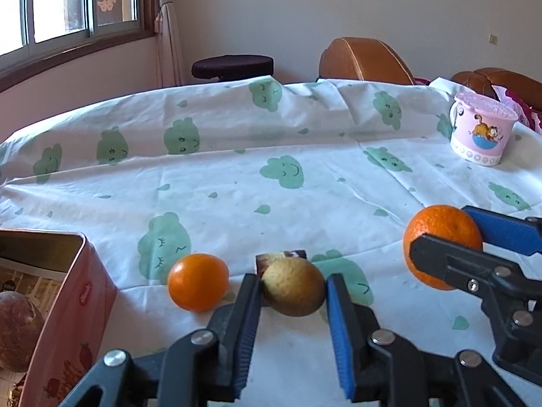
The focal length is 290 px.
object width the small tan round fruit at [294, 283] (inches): 1
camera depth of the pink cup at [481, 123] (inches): 13
